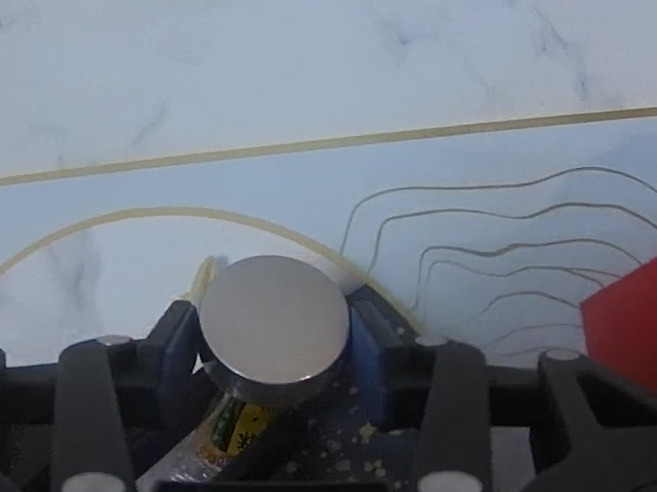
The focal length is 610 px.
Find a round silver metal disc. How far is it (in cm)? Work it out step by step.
Position in the image: (276, 321)
Opposite edges: (266, 255), (285, 405)
Apparent span = √((285 - 266)² + (405 - 255)²) = 151 px
Physical span ≈ 3.6 cm
Distance = focal length × physical span / apparent span = 610 × 3.6 / 151 = 14.5 cm
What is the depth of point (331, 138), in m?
0.232
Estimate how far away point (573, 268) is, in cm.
19.5
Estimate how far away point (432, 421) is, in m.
0.073
